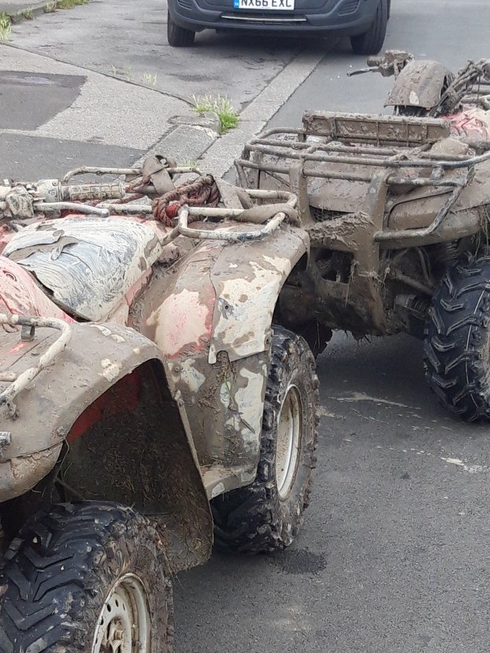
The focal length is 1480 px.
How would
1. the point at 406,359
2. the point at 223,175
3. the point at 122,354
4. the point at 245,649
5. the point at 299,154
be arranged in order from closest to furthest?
1. the point at 122,354
2. the point at 245,649
3. the point at 299,154
4. the point at 406,359
5. the point at 223,175

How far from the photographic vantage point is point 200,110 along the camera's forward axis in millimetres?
12703

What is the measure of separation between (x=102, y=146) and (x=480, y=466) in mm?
5798

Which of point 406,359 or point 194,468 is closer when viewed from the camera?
point 194,468

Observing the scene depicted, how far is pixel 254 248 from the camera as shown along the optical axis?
476 cm

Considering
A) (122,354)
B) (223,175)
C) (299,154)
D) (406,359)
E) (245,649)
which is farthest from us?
(223,175)

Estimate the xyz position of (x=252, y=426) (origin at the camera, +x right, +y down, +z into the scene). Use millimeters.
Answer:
(23, 301, 4455)

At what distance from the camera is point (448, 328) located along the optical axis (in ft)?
19.9

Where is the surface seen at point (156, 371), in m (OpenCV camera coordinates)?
(-0.23, 0.12, 3.88)

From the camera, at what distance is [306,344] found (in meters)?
5.40

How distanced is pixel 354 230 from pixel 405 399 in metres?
1.19

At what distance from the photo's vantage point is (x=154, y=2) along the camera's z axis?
2044cm

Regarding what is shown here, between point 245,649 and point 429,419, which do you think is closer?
point 245,649

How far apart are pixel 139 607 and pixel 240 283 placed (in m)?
1.17

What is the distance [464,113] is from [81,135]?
531 cm

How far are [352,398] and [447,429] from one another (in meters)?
0.55

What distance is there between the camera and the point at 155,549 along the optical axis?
3670mm

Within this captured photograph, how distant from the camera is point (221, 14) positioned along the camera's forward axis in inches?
628

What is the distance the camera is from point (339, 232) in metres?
5.86

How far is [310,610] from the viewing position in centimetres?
475

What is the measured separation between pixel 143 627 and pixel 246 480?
0.83 meters

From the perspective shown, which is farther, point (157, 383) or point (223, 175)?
point (223, 175)

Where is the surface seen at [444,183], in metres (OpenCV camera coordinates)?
(0.78, -0.56, 5.89)
